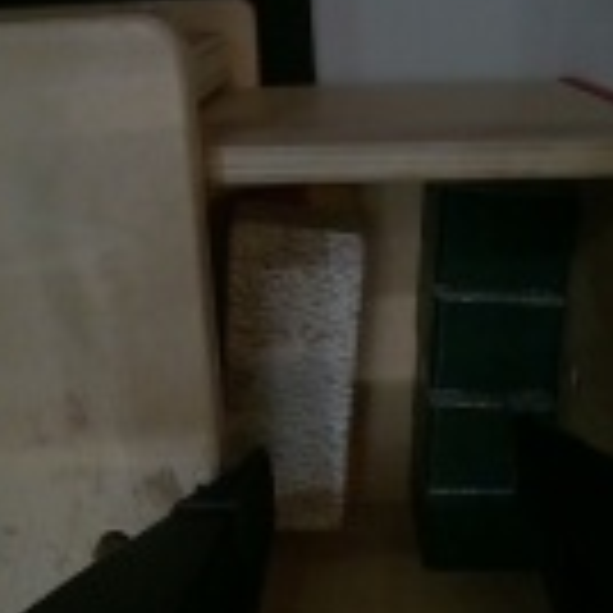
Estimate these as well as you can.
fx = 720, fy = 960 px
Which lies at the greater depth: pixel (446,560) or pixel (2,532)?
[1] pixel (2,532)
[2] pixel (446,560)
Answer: [2] pixel (446,560)
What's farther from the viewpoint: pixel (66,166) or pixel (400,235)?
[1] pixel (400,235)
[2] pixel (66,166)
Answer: [1] pixel (400,235)
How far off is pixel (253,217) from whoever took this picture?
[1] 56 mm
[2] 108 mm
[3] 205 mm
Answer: [3] 205 mm
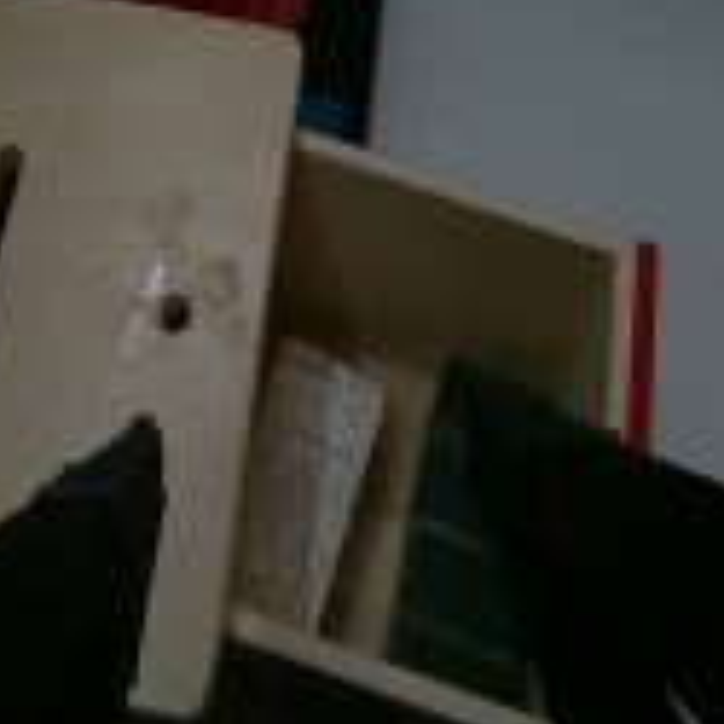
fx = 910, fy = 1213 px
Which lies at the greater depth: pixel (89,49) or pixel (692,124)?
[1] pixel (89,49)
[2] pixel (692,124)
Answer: [2] pixel (692,124)
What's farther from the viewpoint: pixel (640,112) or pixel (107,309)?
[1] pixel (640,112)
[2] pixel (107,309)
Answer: [1] pixel (640,112)
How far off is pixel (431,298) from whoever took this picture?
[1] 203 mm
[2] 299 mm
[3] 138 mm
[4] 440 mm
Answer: [2] 299 mm
